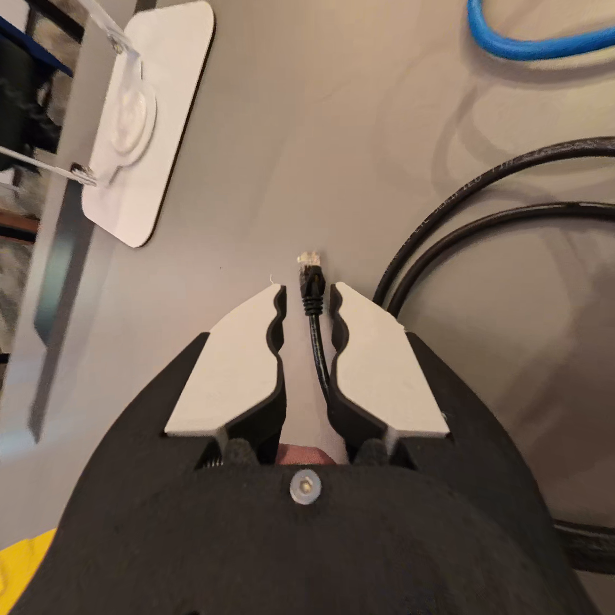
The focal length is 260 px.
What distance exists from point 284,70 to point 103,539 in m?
0.252

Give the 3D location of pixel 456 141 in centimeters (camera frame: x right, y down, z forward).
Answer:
(7.4, -8.3, 12.8)

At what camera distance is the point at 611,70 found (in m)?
0.103

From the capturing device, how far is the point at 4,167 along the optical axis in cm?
113.5

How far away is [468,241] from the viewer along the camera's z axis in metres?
0.124

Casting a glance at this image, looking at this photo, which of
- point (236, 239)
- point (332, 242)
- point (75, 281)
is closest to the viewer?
point (332, 242)

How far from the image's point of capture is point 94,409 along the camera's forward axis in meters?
0.294

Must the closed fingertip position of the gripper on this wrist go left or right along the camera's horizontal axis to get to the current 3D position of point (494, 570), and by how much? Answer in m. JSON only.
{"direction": "right", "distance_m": 0.028}

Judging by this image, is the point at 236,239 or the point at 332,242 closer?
the point at 332,242

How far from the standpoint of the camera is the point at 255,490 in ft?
0.159

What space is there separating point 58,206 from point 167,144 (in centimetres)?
26.7

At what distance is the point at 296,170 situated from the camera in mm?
175

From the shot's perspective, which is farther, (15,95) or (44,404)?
(15,95)

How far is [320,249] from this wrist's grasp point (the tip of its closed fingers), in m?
0.034

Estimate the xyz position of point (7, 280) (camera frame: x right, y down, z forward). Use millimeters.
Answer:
(-3136, -283, 2700)

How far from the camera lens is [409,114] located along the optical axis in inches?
5.54

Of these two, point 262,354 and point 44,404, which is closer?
point 262,354

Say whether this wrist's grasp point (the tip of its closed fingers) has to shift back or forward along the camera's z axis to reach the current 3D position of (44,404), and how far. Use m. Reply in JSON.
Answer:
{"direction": "forward", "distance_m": 0.222}

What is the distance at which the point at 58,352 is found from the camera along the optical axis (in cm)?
35.1

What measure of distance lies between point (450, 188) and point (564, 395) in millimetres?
104

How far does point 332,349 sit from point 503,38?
0.547 ft

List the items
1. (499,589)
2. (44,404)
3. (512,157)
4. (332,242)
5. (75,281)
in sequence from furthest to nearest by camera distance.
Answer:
(44,404) > (75,281) > (332,242) > (512,157) > (499,589)

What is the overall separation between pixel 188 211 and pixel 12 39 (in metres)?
1.899

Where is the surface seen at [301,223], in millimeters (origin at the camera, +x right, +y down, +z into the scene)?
(-4, -56, 171)

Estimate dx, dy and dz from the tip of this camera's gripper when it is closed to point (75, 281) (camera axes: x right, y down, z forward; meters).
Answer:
(-0.301, -0.023, 0.191)

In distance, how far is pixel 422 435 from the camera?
6.2 cm

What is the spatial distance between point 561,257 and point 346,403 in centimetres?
11.3
